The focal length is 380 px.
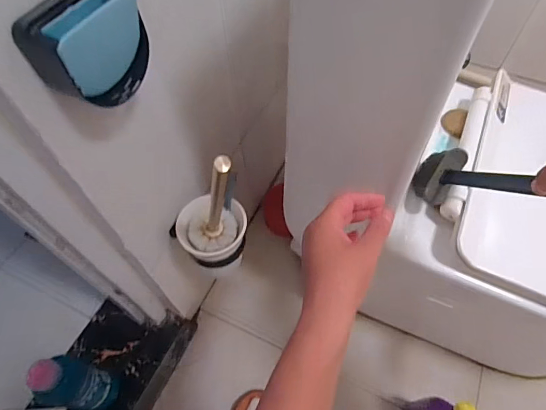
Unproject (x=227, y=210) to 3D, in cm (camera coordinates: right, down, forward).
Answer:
(-6.8, 0.7, 59.1)

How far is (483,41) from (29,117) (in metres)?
0.847

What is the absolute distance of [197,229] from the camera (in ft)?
1.884

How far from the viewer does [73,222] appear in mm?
467

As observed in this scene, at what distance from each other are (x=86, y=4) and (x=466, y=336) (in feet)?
2.834

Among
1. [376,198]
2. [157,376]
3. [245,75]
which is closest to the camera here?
[376,198]

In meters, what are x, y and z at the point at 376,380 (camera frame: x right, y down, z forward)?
(0.207, 0.345, 0.770)

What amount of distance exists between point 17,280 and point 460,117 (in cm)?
96.4

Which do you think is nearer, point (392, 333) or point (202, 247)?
point (202, 247)

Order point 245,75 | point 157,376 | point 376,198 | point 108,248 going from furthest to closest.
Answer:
point 157,376 → point 245,75 → point 108,248 → point 376,198

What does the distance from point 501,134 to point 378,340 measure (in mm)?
479

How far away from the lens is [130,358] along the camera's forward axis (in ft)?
2.500

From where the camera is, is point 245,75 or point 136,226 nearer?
point 136,226

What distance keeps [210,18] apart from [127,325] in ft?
1.986

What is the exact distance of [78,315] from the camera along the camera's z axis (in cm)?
98.9

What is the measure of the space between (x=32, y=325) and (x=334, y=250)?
88.6cm

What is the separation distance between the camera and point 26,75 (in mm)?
314

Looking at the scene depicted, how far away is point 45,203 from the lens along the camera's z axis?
16.75 inches

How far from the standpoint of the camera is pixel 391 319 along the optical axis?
2.725 ft

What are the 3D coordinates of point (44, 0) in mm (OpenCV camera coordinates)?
(-176, -158, 297)

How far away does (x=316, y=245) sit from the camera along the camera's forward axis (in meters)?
0.310

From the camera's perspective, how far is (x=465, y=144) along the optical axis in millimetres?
535

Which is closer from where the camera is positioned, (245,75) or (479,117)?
(479,117)
